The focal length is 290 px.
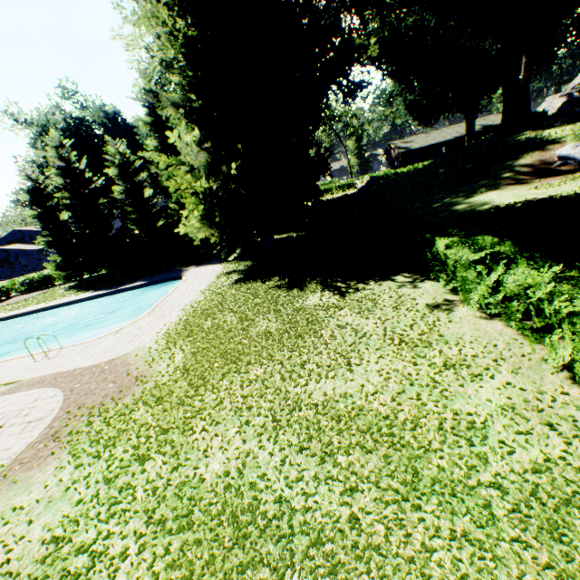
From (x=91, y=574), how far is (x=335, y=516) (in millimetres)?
3803

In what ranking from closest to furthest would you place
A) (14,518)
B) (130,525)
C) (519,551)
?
(519,551) < (130,525) < (14,518)

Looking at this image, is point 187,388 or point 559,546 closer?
point 559,546

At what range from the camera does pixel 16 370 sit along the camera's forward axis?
503 inches

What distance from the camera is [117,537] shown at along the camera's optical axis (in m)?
4.79

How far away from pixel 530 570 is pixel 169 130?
1252 inches

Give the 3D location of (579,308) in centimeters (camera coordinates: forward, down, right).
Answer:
(471, 30, 470)

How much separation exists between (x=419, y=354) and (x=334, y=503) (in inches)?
155

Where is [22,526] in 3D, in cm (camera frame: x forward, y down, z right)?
(543, 443, -501)

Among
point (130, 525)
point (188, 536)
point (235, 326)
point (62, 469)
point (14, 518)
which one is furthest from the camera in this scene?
point (235, 326)

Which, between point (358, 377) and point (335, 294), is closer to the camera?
point (358, 377)

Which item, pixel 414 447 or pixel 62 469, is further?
pixel 62 469

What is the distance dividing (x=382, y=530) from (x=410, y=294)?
25.0ft

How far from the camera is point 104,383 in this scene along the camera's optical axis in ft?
31.8

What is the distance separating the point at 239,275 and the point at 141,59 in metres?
24.3

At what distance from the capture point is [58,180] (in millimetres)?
28688

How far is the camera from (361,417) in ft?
19.1

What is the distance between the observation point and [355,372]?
7.11 m

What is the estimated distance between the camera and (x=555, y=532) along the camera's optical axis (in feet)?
11.4

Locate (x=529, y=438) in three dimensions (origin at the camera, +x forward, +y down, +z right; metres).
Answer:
(4.64, 2.37, 3.83)

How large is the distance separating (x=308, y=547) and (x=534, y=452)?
3.65 meters

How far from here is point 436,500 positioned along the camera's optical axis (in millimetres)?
4152

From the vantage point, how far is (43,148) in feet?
132
